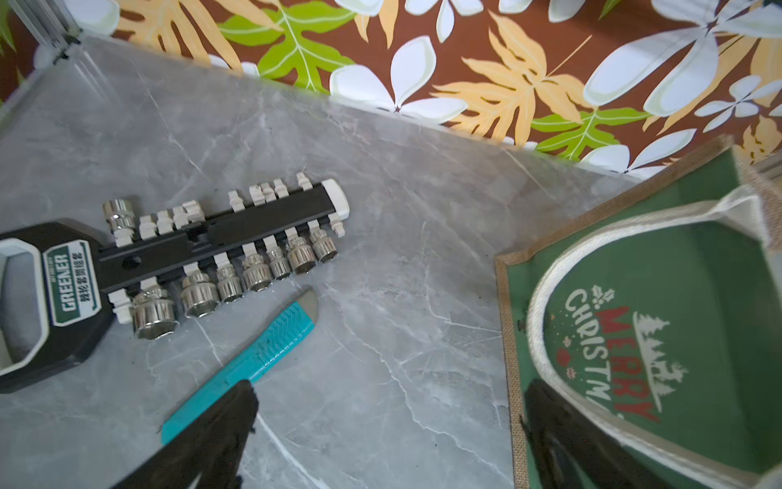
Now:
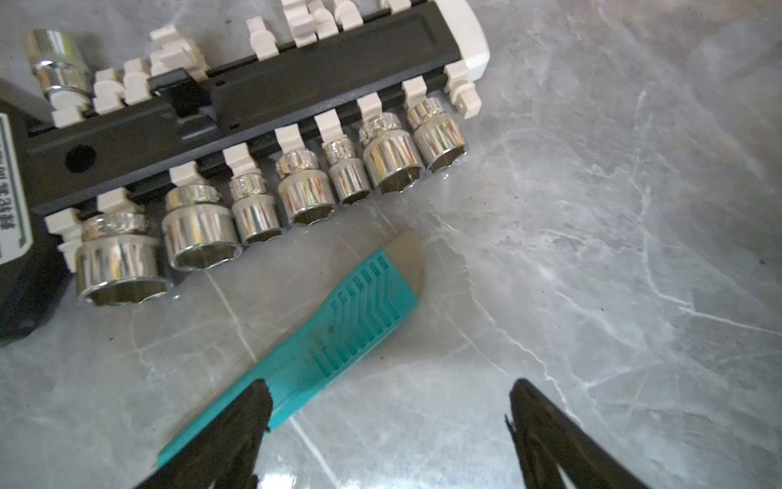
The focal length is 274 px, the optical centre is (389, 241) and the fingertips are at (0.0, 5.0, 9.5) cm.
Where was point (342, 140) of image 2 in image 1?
[277, 249]
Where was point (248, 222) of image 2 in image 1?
[225, 290]
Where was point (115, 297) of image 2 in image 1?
[153, 331]
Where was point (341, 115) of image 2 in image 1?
[276, 237]
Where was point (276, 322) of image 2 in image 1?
[236, 344]
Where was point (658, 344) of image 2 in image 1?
[435, 339]
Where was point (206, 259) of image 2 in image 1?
[198, 312]
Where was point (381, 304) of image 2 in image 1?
[295, 328]
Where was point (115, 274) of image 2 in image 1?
[154, 319]
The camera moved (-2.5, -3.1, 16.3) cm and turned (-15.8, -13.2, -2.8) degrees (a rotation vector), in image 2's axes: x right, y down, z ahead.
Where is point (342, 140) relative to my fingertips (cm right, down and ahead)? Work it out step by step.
Match in image 1: (277, 249)
Lens distortion: small, but non-square pixels can throw off triangulation
Depth ≈ 14.1 cm
Right of the camera ≈ -2.4 cm
Down from the camera ≈ -4.9 cm
Offset = (right, down, depth) - fingertips = (-2.4, -4.9, 14.1) - (0.0, 5.0, 9.5) = (-2.4, -9.9, 4.6) cm
Is that point where the fingertips would close? no
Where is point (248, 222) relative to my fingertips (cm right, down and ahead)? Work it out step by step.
Match in image 1: (225, 290)
Lens distortion: small
Without the rotation = (225, 290) rotated by (15.8, 13.2, 2.8) degrees = (302, 207)
Shift in x = 302 - 248 = 54 px
Pixels from centre = 302 - 389 = -87 px
Depth = (focal length · move right - pixels from centre · move ahead) / shift = (274 · (-2.5) - (-87) · 16.3) / 54 = (-685 - (-1418.1)) / 54 = 733.1 / 54 = 13.6 cm
Right of the camera = (x - centre x) · depth / focal length = (248 - 389) · 13.6 / 274 = -7.0 cm
Down from the camera = (y - centre y) · depth / focal length = (222 - 241) · 13.6 / 274 = -0.9 cm
Offset = (right, down, depth) - fingertips = (-7.0, -0.9, 13.6) - (0.0, 5.0, 9.5) = (-7.0, -5.9, 4.1) cm
Is that point where the fingertips would close? no
